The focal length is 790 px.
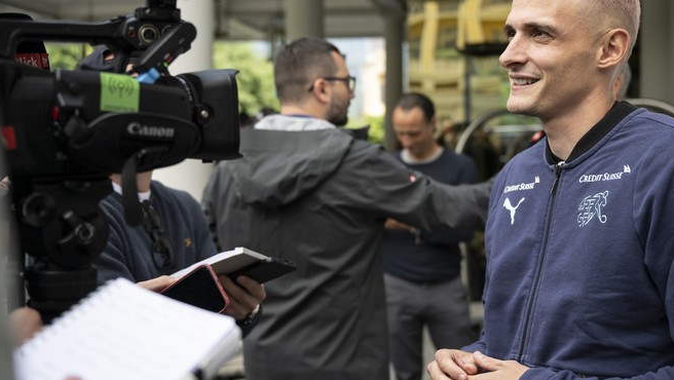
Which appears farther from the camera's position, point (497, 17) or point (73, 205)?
point (497, 17)

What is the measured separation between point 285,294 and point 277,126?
701 millimetres

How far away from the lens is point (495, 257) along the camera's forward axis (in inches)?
75.7

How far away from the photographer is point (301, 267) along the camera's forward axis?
3.17 m

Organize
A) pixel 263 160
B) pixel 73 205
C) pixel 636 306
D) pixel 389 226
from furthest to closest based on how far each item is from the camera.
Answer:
pixel 389 226
pixel 263 160
pixel 636 306
pixel 73 205

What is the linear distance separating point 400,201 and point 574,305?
5.15 feet

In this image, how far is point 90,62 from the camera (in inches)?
68.8

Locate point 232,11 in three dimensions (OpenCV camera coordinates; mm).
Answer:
(-2639, -4518, 20145)

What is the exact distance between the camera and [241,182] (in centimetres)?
318

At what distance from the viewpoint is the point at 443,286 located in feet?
15.8

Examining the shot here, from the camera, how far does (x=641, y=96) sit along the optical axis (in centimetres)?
836

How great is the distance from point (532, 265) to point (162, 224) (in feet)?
3.43

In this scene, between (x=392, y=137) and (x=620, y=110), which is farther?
(x=392, y=137)

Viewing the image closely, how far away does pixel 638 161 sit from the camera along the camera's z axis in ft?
5.33

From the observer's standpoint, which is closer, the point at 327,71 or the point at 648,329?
the point at 648,329

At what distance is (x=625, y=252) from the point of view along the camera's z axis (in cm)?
160

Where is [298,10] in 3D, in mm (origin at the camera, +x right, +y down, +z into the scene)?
(-509, -2375, 10499)

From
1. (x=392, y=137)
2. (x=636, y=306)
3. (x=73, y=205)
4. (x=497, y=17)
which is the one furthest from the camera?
(x=392, y=137)

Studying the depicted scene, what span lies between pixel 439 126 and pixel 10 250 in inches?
449

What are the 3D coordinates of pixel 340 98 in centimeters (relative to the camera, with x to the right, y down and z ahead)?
(2, -40, 344)

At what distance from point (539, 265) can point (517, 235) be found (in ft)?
0.39

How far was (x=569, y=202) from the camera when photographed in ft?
5.70

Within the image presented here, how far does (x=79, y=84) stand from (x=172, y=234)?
117 centimetres
